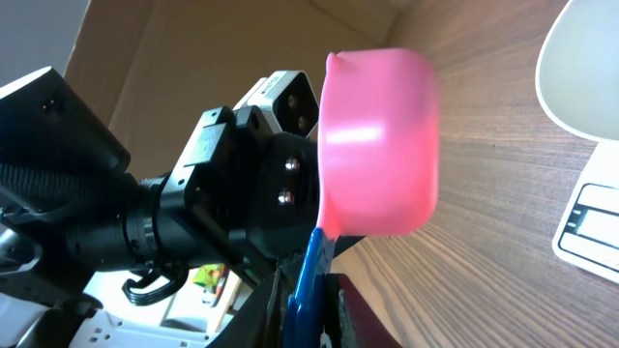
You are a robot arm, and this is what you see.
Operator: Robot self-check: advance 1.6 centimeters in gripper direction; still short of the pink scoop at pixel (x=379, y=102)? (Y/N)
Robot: Y
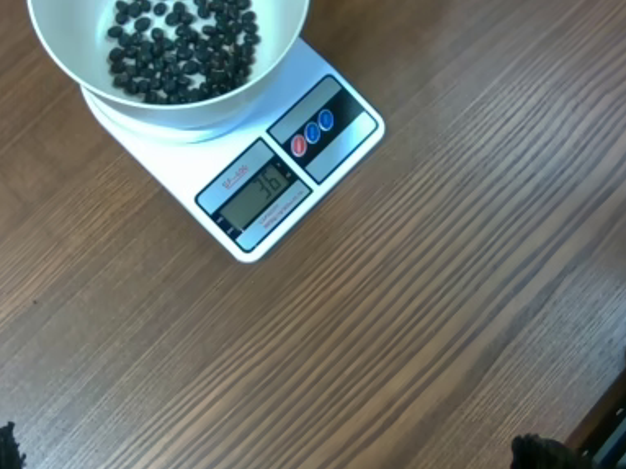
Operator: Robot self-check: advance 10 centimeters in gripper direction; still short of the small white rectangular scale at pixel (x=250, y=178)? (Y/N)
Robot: Y
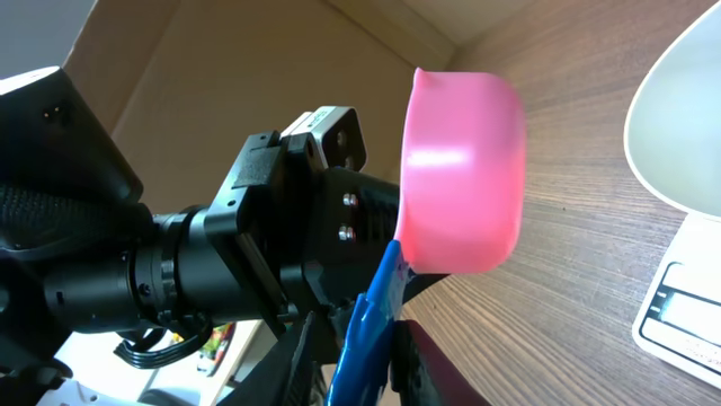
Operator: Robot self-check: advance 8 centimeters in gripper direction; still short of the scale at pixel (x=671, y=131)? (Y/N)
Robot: Y
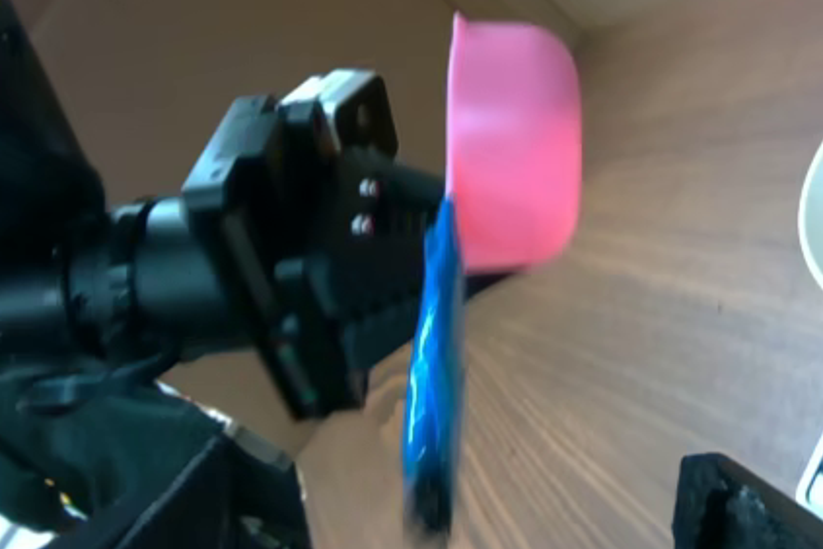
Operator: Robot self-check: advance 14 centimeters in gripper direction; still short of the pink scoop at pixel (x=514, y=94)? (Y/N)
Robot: N
